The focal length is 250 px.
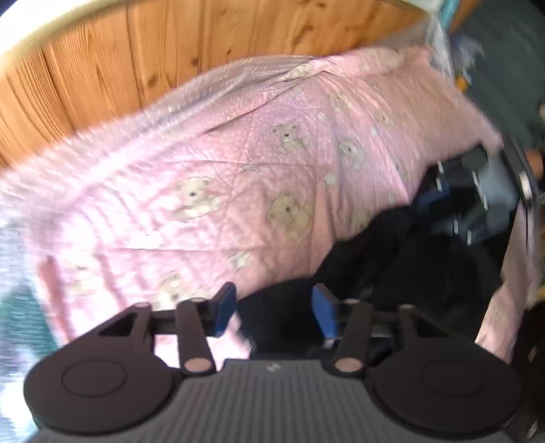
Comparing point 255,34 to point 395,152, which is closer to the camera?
point 255,34

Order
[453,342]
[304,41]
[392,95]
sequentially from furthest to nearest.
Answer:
1. [392,95]
2. [304,41]
3. [453,342]

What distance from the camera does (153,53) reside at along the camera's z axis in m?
0.214

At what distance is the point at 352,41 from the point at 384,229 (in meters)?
0.524

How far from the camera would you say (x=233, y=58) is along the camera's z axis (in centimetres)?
31.4

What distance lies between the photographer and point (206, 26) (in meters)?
0.233

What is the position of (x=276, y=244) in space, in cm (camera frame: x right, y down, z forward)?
(0.3, 1.4, 29.9)

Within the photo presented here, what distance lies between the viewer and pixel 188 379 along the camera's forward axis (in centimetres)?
5.2

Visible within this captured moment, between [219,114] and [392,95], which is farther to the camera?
[392,95]

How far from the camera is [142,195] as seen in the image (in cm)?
27.7

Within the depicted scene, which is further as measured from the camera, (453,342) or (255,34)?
(255,34)

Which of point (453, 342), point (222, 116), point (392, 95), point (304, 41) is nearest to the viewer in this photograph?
point (453, 342)

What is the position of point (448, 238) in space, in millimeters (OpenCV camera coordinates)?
(286, 11, 349)

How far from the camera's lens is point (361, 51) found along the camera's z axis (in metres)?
0.495

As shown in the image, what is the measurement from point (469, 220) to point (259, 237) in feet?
1.006

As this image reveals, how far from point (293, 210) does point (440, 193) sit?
23.0 cm

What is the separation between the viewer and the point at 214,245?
0.923ft

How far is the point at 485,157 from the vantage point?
0.272 m

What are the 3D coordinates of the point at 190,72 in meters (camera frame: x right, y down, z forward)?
(-0.112, -0.213, 0.281)

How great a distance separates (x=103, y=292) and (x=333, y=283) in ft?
0.847

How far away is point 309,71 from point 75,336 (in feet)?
1.905

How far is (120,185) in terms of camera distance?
270mm

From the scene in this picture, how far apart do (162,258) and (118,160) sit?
5.33 inches
